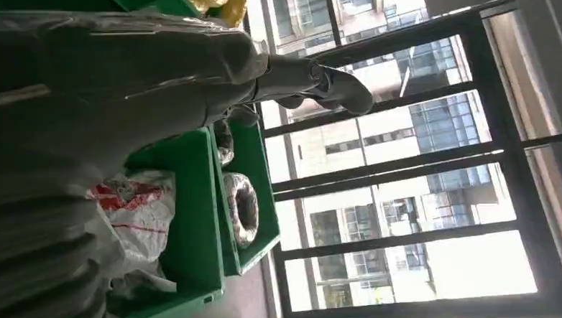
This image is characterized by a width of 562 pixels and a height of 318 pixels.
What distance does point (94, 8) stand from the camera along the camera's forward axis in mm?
554

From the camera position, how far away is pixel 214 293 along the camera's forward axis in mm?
495

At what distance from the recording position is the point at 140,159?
0.567 metres

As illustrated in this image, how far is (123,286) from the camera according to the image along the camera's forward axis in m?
0.417
